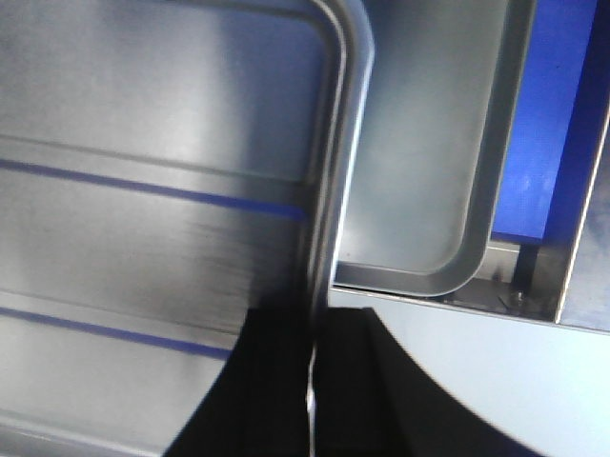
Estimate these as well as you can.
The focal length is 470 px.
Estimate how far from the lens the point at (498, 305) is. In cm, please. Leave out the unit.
27.8
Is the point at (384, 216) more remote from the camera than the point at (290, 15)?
yes
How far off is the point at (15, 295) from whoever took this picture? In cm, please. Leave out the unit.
13.9
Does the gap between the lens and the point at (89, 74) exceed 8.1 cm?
yes
